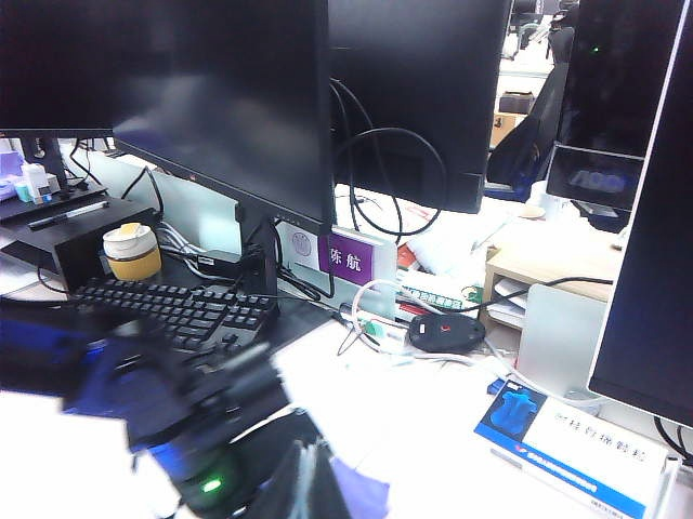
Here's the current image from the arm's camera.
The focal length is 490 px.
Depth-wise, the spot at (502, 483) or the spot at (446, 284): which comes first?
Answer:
Going with the spot at (502, 483).
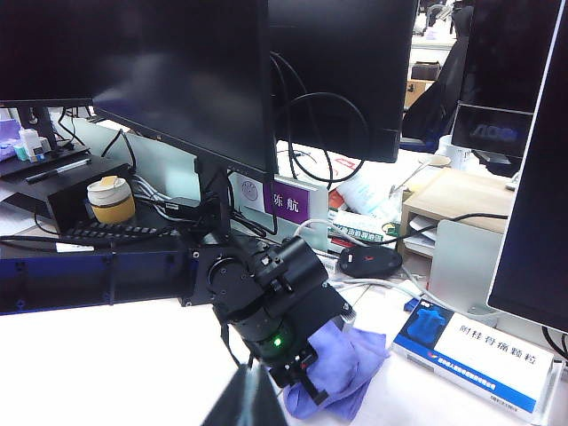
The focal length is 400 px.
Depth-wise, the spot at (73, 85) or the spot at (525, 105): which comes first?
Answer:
Going with the spot at (525, 105).
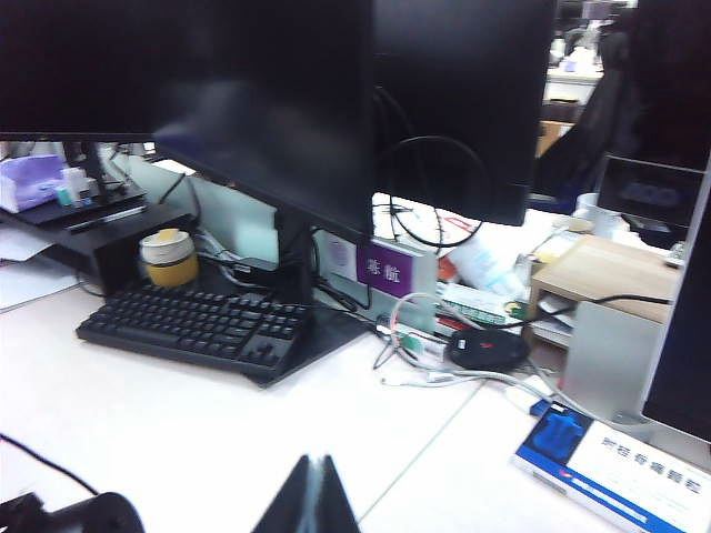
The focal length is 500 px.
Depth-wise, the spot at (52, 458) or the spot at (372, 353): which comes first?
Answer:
Going with the spot at (52, 458).
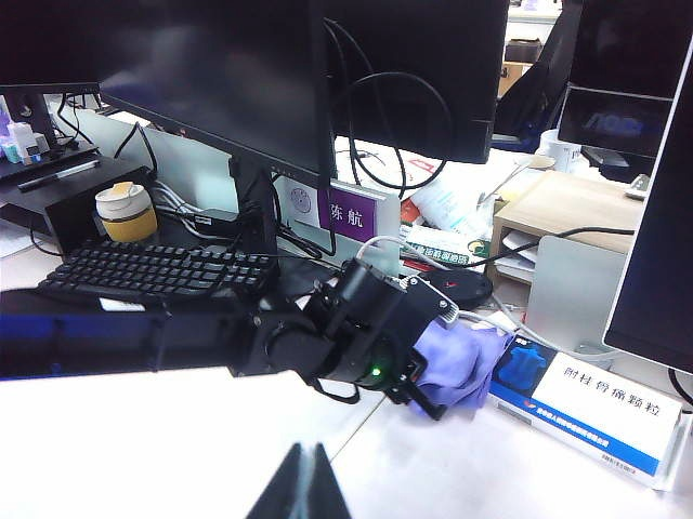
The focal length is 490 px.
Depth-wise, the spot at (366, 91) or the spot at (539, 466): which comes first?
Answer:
Going with the spot at (539, 466).
